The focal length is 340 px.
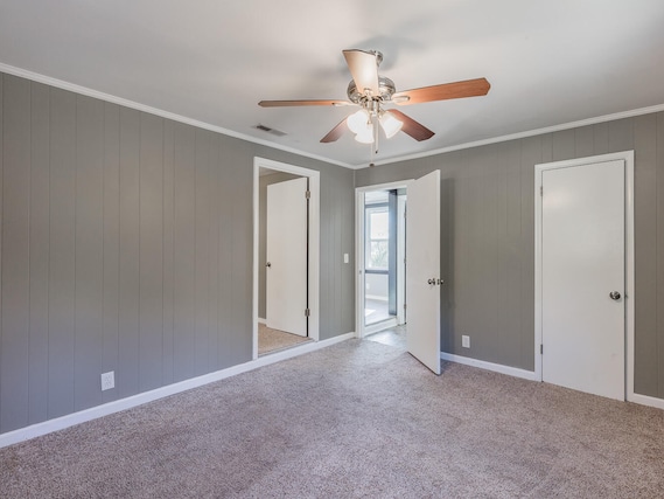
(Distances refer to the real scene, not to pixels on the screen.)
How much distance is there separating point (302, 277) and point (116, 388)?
2.34m

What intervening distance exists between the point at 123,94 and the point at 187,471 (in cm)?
268

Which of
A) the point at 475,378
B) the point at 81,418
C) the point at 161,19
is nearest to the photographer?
the point at 161,19

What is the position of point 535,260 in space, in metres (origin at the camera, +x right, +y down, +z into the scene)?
(2.00, 0.10, 3.30)

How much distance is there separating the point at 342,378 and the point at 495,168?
2.69 m

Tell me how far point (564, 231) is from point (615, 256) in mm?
440

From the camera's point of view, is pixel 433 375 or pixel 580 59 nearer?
pixel 580 59

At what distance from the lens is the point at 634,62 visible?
206cm

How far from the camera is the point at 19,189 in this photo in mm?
2404

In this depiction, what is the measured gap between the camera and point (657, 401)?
8.80ft

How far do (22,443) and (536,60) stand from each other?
4124mm

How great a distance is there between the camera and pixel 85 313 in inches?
105

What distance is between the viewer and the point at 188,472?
6.76ft

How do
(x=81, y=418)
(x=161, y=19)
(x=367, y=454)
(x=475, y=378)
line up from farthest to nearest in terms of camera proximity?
(x=475, y=378)
(x=81, y=418)
(x=367, y=454)
(x=161, y=19)

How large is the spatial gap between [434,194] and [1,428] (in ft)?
12.7

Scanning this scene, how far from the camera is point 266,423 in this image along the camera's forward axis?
260 cm

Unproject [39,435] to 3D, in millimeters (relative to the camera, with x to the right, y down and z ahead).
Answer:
(-2002, 1272, 2463)

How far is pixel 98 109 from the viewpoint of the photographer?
2728mm

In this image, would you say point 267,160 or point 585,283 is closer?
point 585,283

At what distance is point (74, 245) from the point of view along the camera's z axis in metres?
2.62

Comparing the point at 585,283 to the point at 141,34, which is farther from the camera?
the point at 585,283

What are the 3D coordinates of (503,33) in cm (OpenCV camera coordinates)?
(93, -117, 183)

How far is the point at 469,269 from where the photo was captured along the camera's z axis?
3.77 meters
